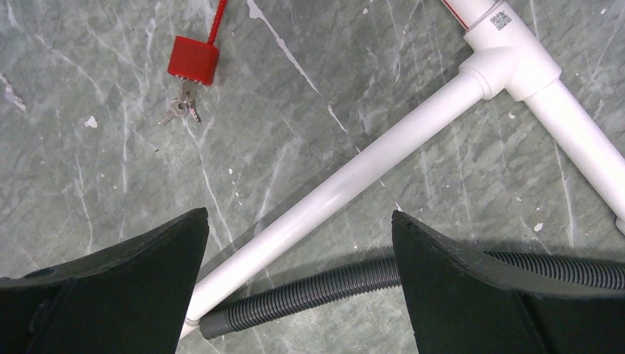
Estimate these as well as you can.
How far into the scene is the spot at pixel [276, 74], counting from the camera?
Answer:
Measured from the camera, the spot at pixel [276, 74] is 10.5 inches away.
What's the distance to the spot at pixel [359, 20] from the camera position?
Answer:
The camera sees the spot at pixel [359, 20] at a depth of 10.1 inches.
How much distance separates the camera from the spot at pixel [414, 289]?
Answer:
The spot at pixel [414, 289] lies at roughly 4.6 inches from the camera.
